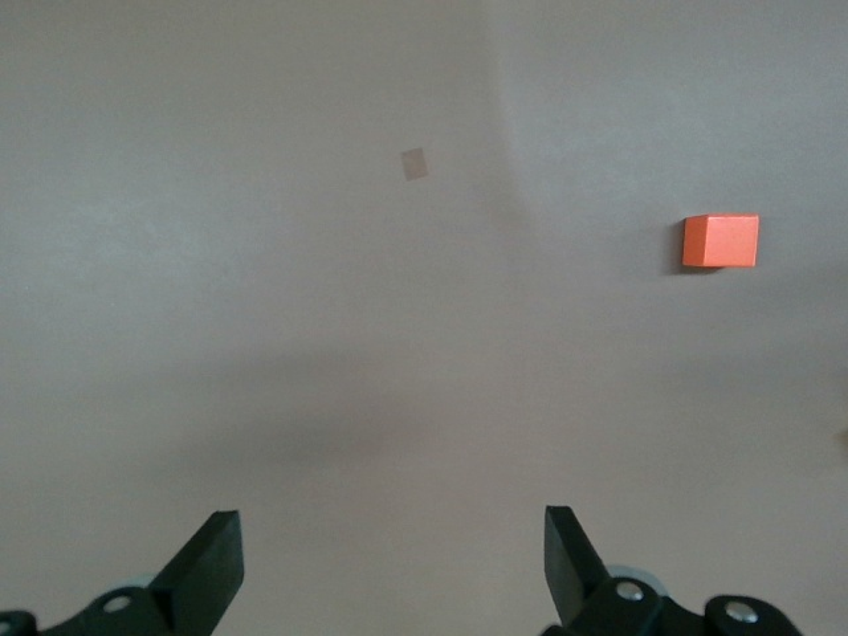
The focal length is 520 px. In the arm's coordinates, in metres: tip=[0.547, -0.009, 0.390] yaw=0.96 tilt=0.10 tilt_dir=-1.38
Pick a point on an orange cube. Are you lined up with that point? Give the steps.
Orange cube: pixel (720, 241)
Spot straight below the gripper: (443, 323)
Offset right in the image ≈ 0.263 m
Offset up in the image ≈ 0.084 m
Image right, in the arm's axes = (cos(yaw), sin(yaw)) = (cos(0.96), sin(0.96)) = (0.574, 0.819)
Image up, in the arm's axes = (-sin(yaw), cos(yaw)) = (-0.819, 0.574)
Move = offset right × image right + offset up × image up = 0.263 × (0.574, 0.819) + 0.084 × (-0.819, 0.574) = (0.082, 0.264) m
Target = tip + move = (0.547, -0.009) + (0.082, 0.264) = (0.629, 0.255) m
Distance to move = √(0.082² + 0.264²) = 0.276 m
Lined up (within 0.02 m)? 0.276 ≥ 0.02, so no
